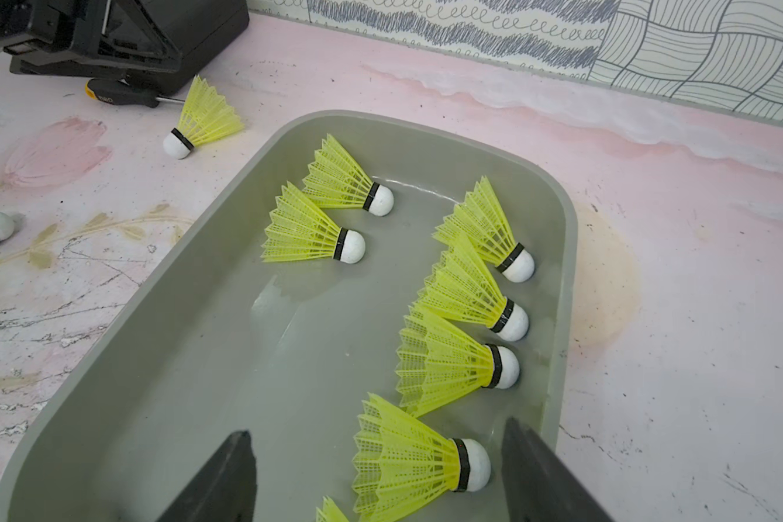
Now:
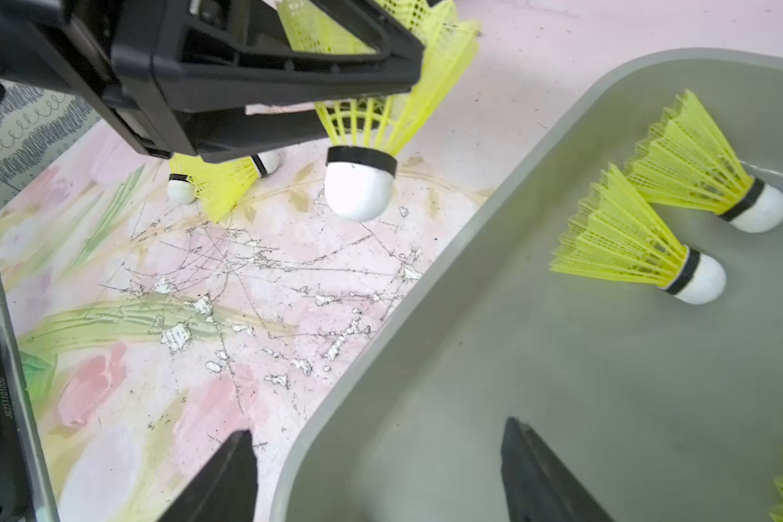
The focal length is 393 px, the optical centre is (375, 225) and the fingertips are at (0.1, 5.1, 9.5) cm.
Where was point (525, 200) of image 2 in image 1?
[235, 214]
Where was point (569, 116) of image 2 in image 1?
[259, 153]
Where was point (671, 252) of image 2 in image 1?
[330, 231]
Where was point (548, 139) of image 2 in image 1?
[245, 169]
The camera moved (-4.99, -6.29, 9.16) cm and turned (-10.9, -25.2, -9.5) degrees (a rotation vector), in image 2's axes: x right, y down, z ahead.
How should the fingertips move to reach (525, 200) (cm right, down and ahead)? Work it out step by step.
In image 1: (235, 214)
Lens distortion: small
Without the rotation = (235, 214) rotated by (10.9, 25.2, 9.5) degrees = (422, 131)
Shift in x = 422 − 525 = -103 px
Pixels from centre = 422 − 375 = 47 px
Depth = (focal length × move right − pixels from centre × move ahead) / shift = (393 × (-4.99) − 47 × 9.16) / (-103) = (-1961.07 − 430.52) / (-103) = -2391.59 / (-103) = 23.2 cm
Right of the camera = (x − centre x) × depth / focal length = (525 − 375) × 23.2 / 393 = 8.9 cm
Down from the camera = (y − centre y) × depth / focal length = (200 − 225) × 23.2 / 393 = -1.5 cm
Offset = (right, down, depth) − fingertips = (8.9, -1.5, 23.2) − (0.1, 5.1, 9.5) = (8.8, -6.6, 13.7) cm
Would closing now pinch that exact spot? no
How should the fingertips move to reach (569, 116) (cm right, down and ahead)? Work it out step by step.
In image 1: (259, 153)
Lens distortion: small
Without the rotation = (259, 153) rotated by (10.9, 25.2, 9.5) degrees = (454, 69)
Shift in x = 454 − 569 = -115 px
Pixels from centre = 454 − 375 = 79 px
Depth = (focal length × move right − pixels from centre × move ahead) / shift = (393 × (-4.99) − 79 × 9.16) / (-115) = (-1961.07 − 723.64) / (-115) = -2684.71 / (-115) = 23.3 cm
Right of the camera ≈ 11.5 cm
Down from the camera ≈ -6.0 cm
Offset = (right, down, depth) − fingertips = (11.5, -6.0, 23.3) − (0.1, 5.1, 9.5) = (11.4, -11.1, 13.8) cm
Would closing now pinch that exact spot? no
